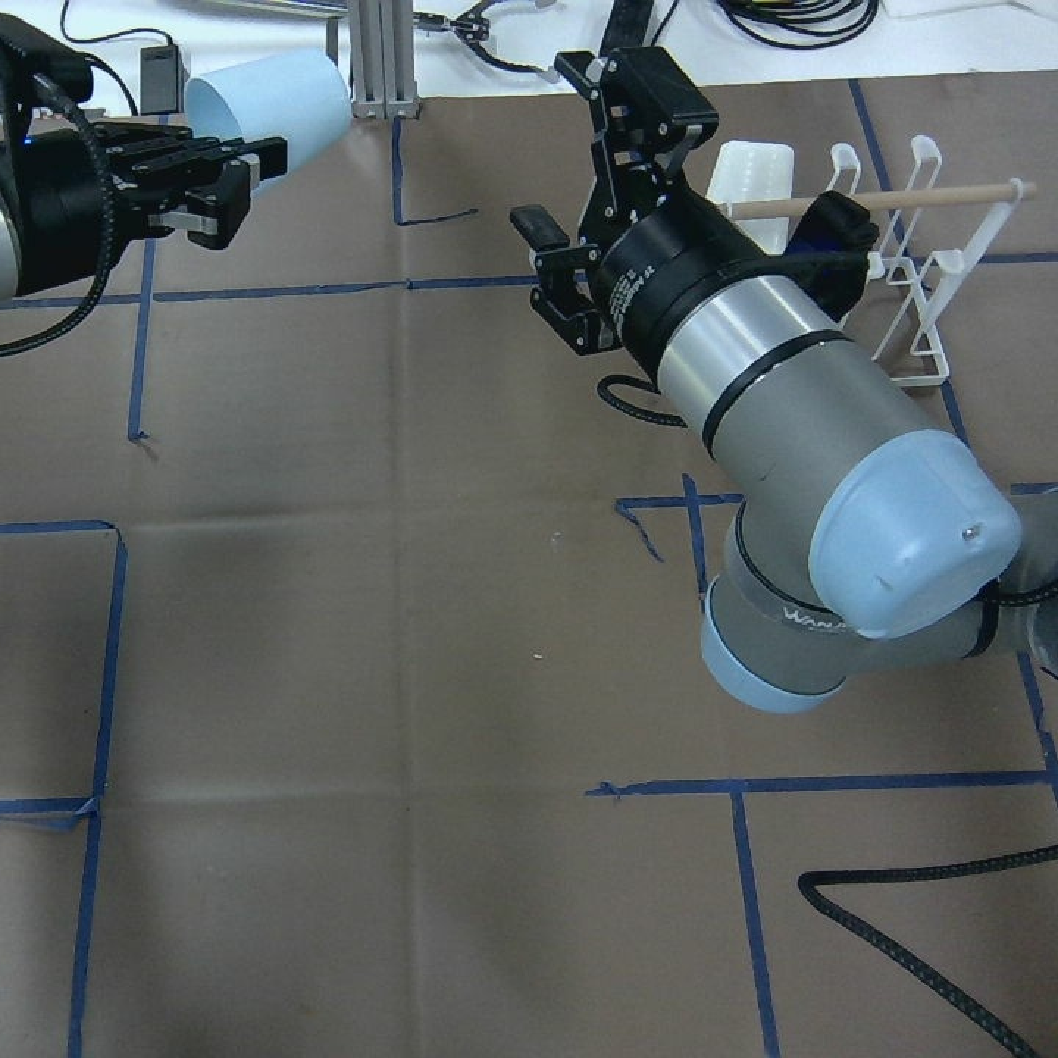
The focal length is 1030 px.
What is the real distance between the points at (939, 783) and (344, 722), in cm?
45.1
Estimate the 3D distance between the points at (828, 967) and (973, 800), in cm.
17.1
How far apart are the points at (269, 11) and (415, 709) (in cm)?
89.8
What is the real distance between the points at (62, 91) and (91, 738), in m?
0.52
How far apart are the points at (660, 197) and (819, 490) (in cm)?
16.9
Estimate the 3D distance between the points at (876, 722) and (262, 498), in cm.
52.8
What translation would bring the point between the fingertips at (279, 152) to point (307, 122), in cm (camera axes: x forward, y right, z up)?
0.4, 1.6, 1.9
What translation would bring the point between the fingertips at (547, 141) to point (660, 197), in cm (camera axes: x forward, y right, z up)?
-9.1, 3.9, -6.0
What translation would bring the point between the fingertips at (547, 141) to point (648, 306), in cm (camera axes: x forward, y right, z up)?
-10.7, 2.9, -11.5
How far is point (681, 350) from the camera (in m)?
0.46
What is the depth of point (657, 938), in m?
0.74
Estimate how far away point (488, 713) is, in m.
0.81
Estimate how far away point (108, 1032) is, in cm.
73.0
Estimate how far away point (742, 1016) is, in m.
0.71
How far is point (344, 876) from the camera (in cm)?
76.6
